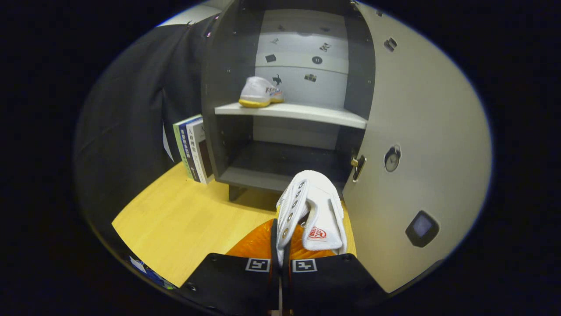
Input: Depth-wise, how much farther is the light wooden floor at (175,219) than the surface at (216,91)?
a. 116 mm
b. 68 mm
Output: b
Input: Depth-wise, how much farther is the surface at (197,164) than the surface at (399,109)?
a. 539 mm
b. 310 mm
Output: b
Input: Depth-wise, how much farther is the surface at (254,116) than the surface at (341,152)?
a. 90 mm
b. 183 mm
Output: a
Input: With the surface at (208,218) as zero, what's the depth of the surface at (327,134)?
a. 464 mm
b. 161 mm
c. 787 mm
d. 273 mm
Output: b
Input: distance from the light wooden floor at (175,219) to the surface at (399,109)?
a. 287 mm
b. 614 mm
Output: b
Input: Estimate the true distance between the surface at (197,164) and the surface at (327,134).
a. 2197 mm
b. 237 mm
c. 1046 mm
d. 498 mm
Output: d
